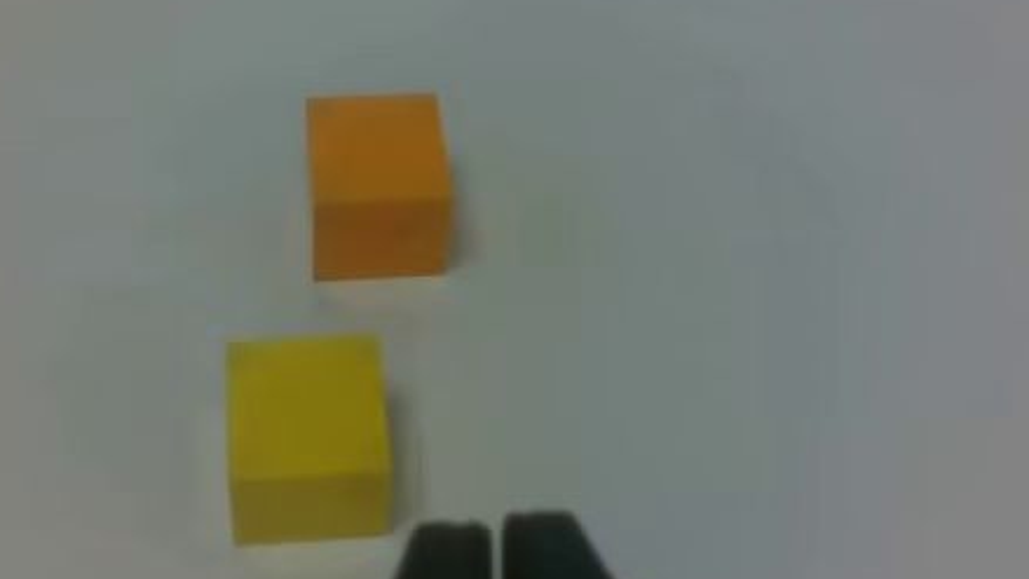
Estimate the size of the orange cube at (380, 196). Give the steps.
Physical size ≈ 5.7 cm
Edges: (376, 93), (385, 281)
Apparent size = √((385 - 376)² + (281 - 93)²) = 188 px
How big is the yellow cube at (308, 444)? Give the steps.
Physical size ≈ 5.3 cm
Edges: (304, 339), (313, 541)
Apparent size = √((313 - 304)² + (541 - 339)²) = 202 px
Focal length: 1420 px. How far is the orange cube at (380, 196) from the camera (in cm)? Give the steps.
Distance from the camera = focal length × physical size / apparent size = 1420 × 5.7 / 188 = 43.1 cm
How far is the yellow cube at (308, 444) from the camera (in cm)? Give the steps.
Distance from the camera = focal length × physical size / apparent size = 1420 × 5.3 / 202 = 37.3 cm
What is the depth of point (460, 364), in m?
0.422
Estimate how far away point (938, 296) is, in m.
0.453
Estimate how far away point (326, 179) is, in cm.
40.9
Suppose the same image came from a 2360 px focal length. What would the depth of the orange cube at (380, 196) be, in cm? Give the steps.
Distance from the camera = focal length × physical size / apparent size = 2360 × 5.7 / 188 = 71.6 cm
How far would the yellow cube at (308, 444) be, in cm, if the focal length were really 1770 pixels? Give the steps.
Distance from the camera = focal length × physical size / apparent size = 1770 × 5.3 / 202 = 46.4 cm
